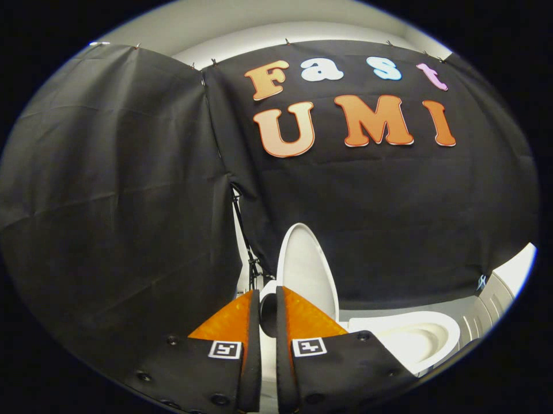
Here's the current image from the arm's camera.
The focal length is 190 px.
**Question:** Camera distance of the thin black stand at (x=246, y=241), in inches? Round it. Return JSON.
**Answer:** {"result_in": 52}

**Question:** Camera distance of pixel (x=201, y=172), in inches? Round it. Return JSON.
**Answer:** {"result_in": 37}

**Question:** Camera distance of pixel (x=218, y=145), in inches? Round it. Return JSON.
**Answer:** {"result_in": 43}

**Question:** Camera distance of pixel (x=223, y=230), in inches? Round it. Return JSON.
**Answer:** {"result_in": 42}

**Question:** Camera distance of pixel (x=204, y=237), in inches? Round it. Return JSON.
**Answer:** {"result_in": 36}

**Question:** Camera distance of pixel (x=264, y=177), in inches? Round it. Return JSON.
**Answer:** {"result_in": 43}

